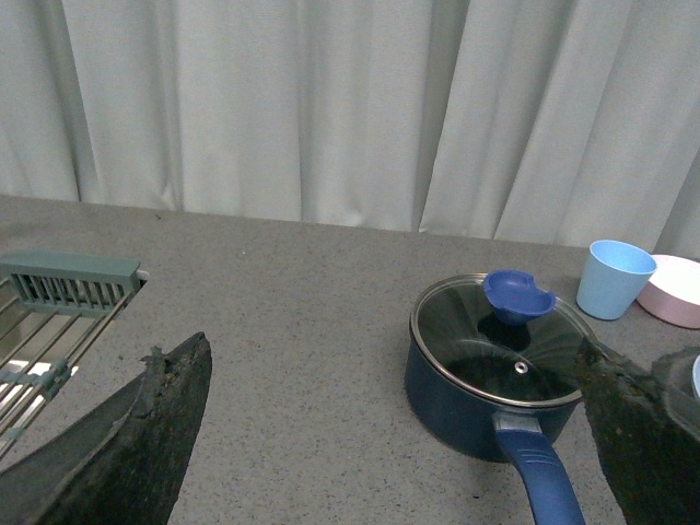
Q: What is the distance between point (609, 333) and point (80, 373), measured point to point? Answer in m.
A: around 0.616 meters
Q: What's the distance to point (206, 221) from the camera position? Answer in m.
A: around 0.723 meters
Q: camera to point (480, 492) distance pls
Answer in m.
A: around 0.361 meters
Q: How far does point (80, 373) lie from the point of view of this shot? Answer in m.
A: around 0.446 meters
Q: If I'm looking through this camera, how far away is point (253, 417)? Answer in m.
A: around 0.406 meters
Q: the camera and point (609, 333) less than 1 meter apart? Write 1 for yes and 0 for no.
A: 1
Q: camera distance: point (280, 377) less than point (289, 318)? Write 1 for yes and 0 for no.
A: 1
